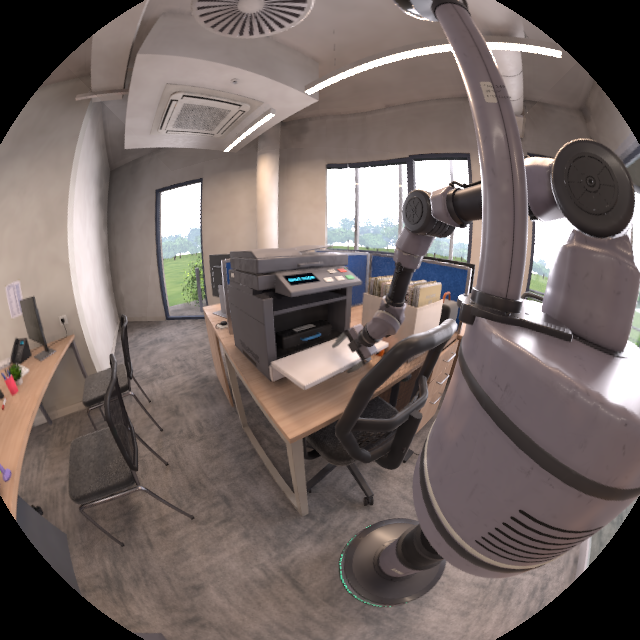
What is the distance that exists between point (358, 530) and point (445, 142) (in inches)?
139.03

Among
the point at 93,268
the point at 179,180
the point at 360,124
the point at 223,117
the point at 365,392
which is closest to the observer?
the point at 365,392

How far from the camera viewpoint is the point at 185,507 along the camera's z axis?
74.2 cm

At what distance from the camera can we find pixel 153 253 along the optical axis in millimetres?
3102

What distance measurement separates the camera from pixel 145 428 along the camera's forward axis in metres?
1.219

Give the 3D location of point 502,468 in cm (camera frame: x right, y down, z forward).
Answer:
(13.5, 11.0, 9.5)

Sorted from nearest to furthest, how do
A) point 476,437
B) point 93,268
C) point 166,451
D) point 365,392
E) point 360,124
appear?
point 476,437 → point 365,392 → point 166,451 → point 93,268 → point 360,124

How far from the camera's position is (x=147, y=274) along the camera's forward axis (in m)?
3.215

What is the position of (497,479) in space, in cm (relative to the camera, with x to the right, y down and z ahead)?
(13.5, 12.2, 9.6)

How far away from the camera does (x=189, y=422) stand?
54.93 inches

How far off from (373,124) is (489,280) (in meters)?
3.409

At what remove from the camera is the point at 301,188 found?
2833 mm

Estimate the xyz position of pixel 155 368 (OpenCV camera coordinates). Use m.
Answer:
(-1.932, 0.570, 2.036)

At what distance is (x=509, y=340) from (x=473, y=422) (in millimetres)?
76

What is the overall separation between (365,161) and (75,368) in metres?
4.155

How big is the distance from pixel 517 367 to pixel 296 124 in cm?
391.1

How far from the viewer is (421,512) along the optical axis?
0.593 feet

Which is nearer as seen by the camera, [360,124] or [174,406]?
[174,406]

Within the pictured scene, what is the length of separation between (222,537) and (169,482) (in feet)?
1.657

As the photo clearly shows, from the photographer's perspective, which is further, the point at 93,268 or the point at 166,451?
the point at 93,268

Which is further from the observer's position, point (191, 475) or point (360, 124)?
point (360, 124)

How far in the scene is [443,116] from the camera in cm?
153.1

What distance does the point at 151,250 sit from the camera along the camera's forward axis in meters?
3.077
